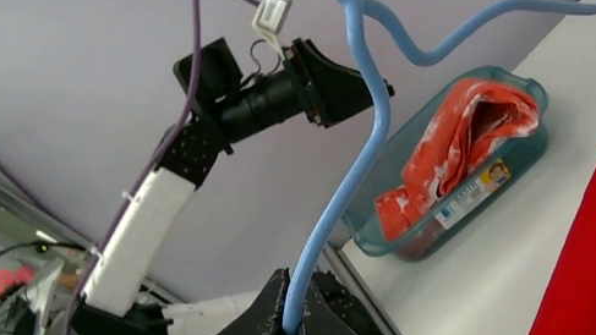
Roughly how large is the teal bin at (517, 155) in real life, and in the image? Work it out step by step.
Real span ≈ 36.3 cm
Opposite edges: (359, 247), (535, 82)
Span in the image = √((535 − 359)² + (247 − 82)²) = 241 px
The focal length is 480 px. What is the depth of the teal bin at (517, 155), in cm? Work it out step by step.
Distance = focal length × real span ÷ span in the image = 480 × 36.3 ÷ 241 = 72.3 cm
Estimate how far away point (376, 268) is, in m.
0.839
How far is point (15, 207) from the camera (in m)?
0.813
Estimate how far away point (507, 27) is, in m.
0.938
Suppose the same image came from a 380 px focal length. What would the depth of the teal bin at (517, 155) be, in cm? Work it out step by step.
Distance = focal length × real span ÷ span in the image = 380 × 36.3 ÷ 241 = 57.2 cm
